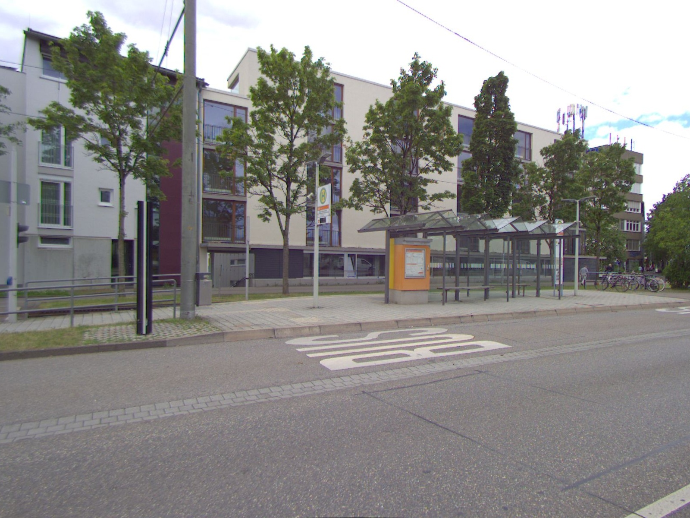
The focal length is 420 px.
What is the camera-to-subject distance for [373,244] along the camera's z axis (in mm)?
29926

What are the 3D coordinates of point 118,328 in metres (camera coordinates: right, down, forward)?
(-4.21, 1.24, 8.02)

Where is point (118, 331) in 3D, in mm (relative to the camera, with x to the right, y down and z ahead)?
(-4118, 1271, 7860)

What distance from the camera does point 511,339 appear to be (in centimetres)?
843

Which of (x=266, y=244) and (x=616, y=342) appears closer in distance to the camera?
(x=616, y=342)

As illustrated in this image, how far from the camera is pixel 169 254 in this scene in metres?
23.3

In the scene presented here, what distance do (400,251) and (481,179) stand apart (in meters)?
14.3

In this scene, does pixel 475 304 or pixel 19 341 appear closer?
pixel 19 341

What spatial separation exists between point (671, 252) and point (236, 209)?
26311 millimetres

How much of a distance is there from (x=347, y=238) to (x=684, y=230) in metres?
19.4

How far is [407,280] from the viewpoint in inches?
516

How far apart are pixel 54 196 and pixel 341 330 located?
18.3 meters

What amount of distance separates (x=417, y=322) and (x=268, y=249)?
53.0ft

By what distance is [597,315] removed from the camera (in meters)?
12.1

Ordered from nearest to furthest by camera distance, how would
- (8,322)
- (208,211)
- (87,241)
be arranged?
(8,322) < (87,241) < (208,211)

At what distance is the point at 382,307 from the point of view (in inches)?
455

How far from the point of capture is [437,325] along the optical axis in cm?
978

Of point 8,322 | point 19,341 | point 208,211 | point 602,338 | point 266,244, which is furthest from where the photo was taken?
point 208,211

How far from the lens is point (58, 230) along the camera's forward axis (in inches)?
794

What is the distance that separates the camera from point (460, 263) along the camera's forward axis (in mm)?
14794

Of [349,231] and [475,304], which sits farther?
[349,231]

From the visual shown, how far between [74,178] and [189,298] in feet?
49.6

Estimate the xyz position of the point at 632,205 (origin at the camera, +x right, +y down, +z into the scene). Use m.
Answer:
(52.13, -9.31, 75.31)
